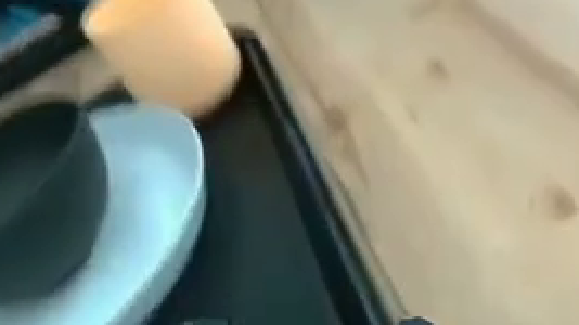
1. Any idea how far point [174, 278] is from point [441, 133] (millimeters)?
163 millimeters
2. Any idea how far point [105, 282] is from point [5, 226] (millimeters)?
73 millimeters
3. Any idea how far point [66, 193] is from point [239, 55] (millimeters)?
198 millimeters
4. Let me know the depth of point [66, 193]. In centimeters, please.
38.1 centimeters
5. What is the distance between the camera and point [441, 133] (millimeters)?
386 millimeters
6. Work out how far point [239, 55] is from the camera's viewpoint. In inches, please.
20.9 inches
